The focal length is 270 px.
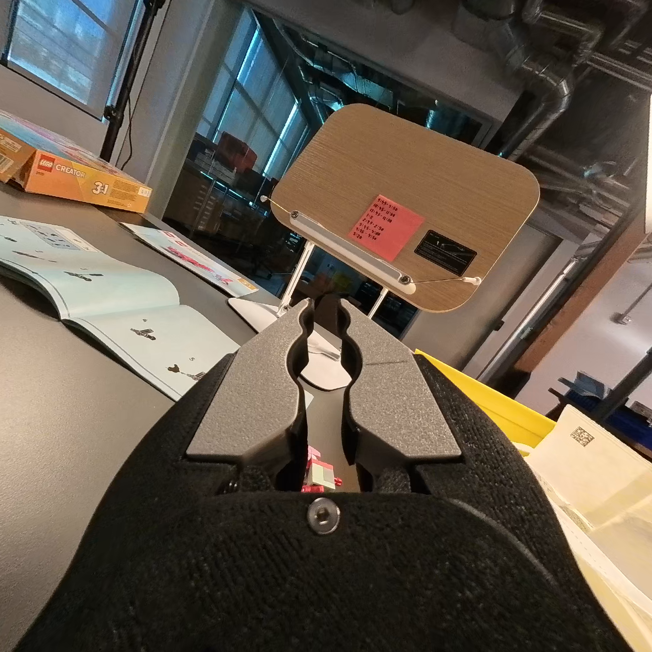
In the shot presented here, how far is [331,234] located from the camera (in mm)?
381

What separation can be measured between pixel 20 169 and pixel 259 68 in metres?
5.044

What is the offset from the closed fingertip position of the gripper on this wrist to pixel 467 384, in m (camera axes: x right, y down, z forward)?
(0.176, 0.086, 0.185)

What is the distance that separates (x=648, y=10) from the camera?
5.653 feet

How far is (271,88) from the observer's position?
171.04 inches

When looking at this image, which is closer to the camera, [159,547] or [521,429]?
[159,547]

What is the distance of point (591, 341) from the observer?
3814mm

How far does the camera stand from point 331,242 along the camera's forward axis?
15.13 inches

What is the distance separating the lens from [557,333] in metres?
2.366

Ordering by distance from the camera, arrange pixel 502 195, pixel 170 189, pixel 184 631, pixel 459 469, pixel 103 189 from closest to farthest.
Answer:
pixel 184 631, pixel 459 469, pixel 502 195, pixel 103 189, pixel 170 189

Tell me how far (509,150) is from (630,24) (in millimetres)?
916

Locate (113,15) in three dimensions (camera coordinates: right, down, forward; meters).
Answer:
(-1.860, -2.724, 2.399)

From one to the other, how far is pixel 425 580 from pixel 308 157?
0.511 meters

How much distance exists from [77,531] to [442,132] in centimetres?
454.3

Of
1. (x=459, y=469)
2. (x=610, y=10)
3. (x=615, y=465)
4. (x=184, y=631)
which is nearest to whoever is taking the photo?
(x=184, y=631)

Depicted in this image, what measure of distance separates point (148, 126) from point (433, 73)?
2.809 meters

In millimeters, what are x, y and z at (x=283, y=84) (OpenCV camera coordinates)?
(-698, -3988, 4515)

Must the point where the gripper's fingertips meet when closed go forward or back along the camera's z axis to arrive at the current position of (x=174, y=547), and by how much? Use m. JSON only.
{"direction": "back", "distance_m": 0.107}

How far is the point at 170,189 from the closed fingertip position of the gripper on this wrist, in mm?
3976

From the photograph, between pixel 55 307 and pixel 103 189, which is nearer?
pixel 55 307

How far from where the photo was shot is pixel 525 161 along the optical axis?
2851 mm

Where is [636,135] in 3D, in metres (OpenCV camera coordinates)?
(2.637, -1.617, 2.320)

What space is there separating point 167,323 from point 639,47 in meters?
3.378

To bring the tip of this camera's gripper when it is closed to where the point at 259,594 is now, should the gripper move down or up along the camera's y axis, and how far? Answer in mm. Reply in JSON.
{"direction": "down", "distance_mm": 54}

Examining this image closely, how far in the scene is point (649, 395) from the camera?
12.361 feet

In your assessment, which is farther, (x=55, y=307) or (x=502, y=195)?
(x=502, y=195)

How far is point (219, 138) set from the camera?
12.279 ft
